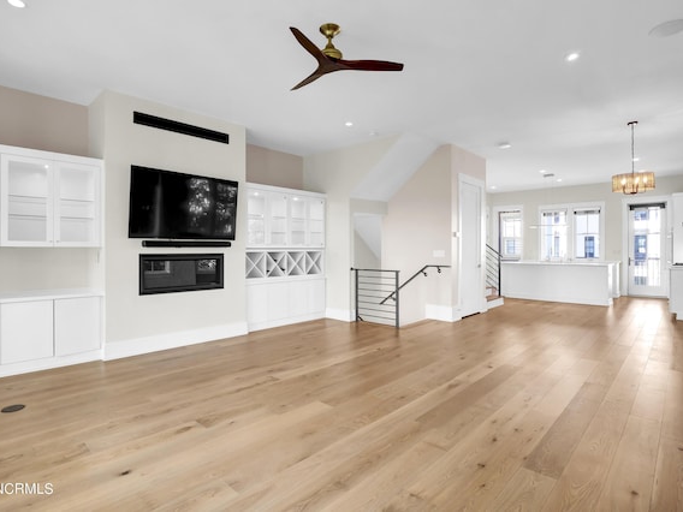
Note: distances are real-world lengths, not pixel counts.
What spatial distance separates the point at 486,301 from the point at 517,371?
13.1 ft

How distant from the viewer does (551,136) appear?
627 centimetres

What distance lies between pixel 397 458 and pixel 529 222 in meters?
10.8

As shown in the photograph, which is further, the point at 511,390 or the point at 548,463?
the point at 511,390

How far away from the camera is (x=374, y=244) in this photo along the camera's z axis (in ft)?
27.1

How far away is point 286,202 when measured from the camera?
252 inches

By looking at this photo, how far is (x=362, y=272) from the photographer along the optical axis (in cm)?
845

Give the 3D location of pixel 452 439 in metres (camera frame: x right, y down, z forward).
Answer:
(0.72, 1.20, 2.55)

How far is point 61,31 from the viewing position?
3173 mm

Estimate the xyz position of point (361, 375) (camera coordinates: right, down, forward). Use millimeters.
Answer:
(193, 1182, 3829)

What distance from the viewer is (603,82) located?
13.9 feet

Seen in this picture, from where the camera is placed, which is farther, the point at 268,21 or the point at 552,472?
the point at 268,21

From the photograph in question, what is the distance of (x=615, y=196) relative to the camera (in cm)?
1024

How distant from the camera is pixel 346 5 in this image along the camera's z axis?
287 centimetres

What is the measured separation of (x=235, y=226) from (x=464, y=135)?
12.5ft

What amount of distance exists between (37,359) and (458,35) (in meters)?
5.07

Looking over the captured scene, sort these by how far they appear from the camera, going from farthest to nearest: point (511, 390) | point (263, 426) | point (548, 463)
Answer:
point (511, 390)
point (263, 426)
point (548, 463)

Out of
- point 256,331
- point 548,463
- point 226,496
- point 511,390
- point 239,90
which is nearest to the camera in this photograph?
point 226,496

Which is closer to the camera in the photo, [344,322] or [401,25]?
[401,25]

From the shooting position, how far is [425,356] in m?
4.54

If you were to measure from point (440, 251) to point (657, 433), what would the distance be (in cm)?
437

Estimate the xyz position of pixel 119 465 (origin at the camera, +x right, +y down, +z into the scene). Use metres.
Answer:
(-1.28, 1.21, 2.20)

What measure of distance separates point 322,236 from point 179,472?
5.16 m
